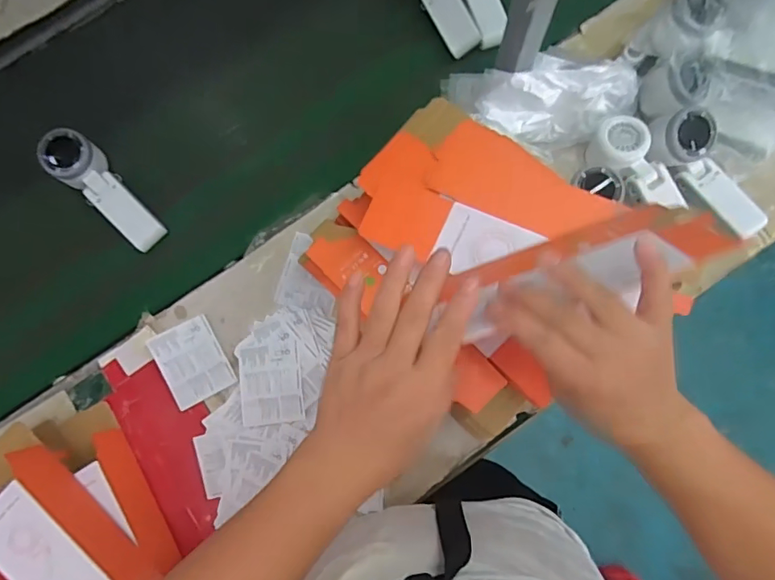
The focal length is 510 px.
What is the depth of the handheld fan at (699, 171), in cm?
56.6
